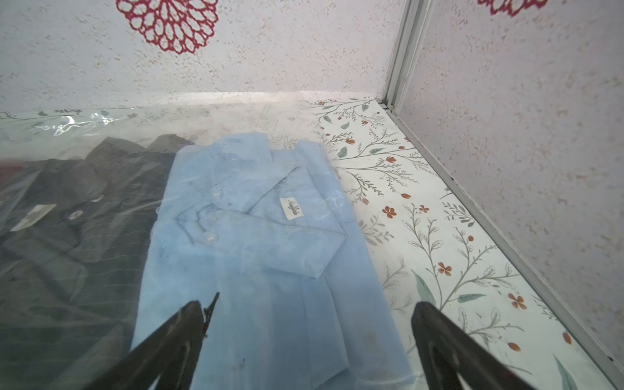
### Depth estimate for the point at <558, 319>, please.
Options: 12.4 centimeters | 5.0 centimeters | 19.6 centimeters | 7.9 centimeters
19.6 centimeters

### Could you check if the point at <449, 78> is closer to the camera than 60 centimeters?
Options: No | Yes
Yes

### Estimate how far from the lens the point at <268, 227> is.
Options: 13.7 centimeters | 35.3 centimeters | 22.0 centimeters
22.0 centimeters

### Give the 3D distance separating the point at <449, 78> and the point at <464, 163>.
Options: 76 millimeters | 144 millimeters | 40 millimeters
144 millimeters

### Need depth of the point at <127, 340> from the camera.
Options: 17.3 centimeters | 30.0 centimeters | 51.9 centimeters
17.3 centimeters

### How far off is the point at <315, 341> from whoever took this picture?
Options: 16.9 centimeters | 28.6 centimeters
16.9 centimeters

